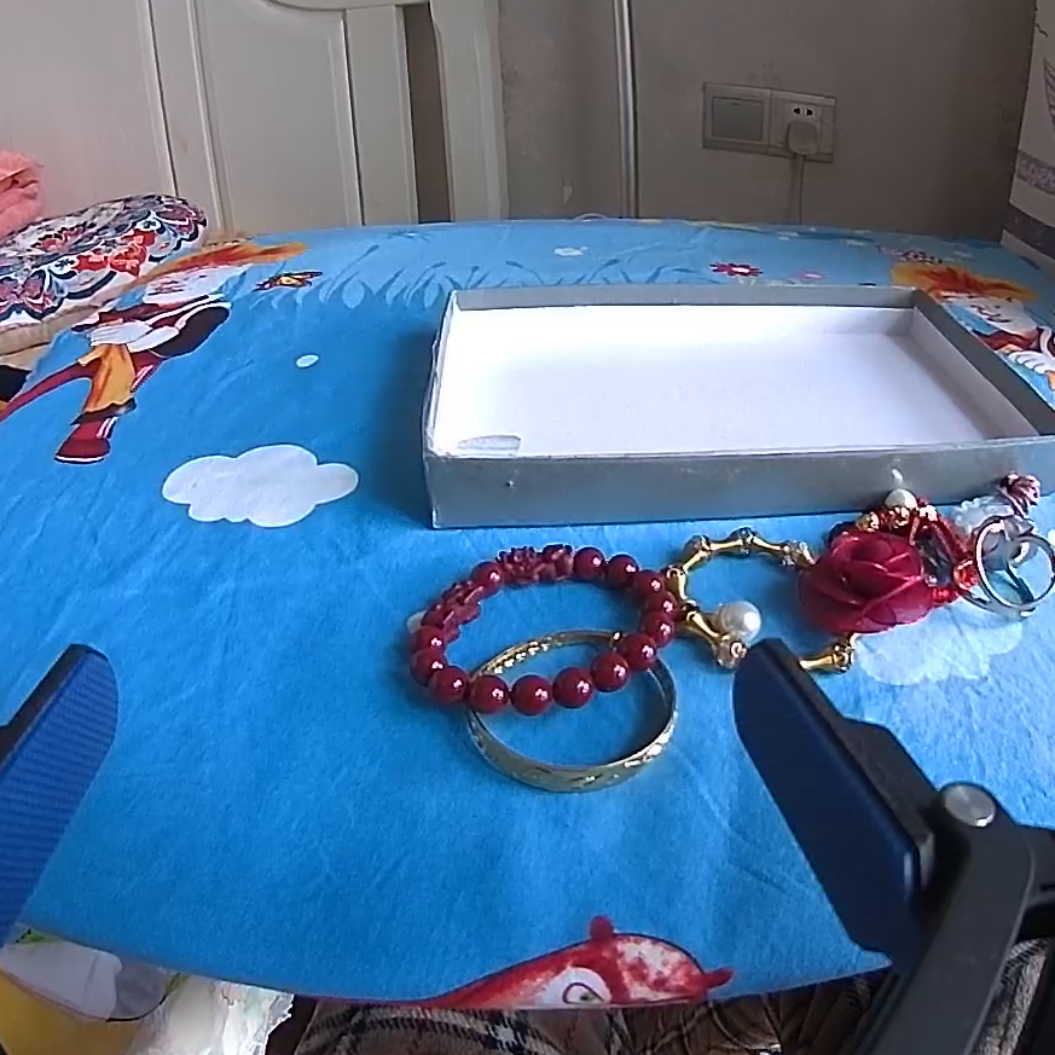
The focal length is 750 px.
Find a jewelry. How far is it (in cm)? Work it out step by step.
Position in the image: (526, 566)
Edge pixels: (410, 646), (677, 612)
Span in pixels = sqrt((677 - 410)^2 + (646 - 612)^2) = 269 px
Physical span ≈ 8.5 cm
Depth = focal length * physical span / span in pixels = 750 * 8.5 / 269 = 23.7 cm
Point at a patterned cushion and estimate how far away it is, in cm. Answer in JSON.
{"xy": [16, 293], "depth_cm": 71.0}
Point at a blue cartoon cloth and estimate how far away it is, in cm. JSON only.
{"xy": [197, 494], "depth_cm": 31.8}
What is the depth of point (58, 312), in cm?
72.0
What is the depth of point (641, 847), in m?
0.165
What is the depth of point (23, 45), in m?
1.026
